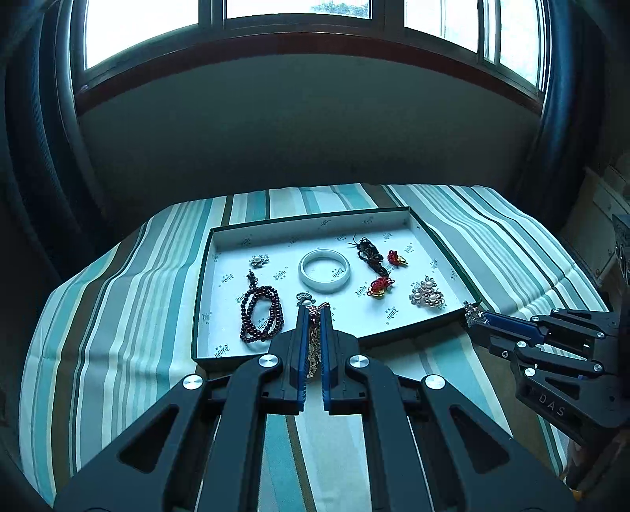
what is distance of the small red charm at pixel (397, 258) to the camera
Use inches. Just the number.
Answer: 13.0
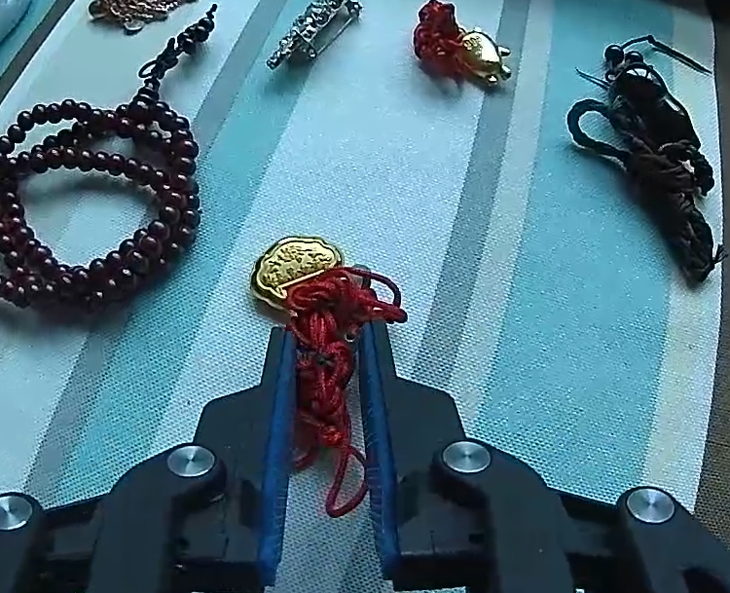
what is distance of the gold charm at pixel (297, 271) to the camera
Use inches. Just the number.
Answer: 5.3
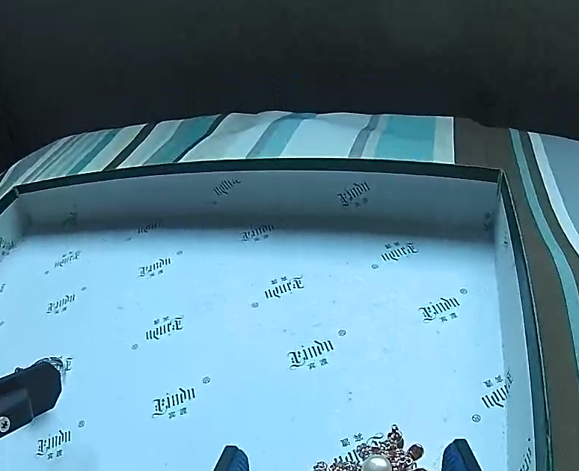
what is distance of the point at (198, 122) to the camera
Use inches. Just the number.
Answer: 17.9
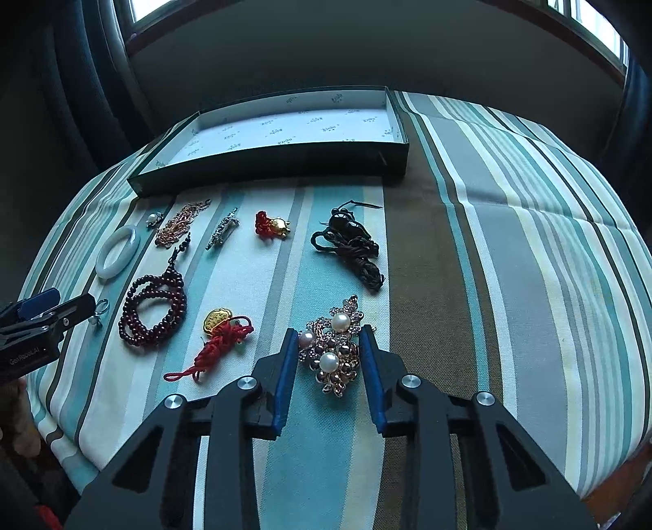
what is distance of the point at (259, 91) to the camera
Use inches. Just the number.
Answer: 25.0
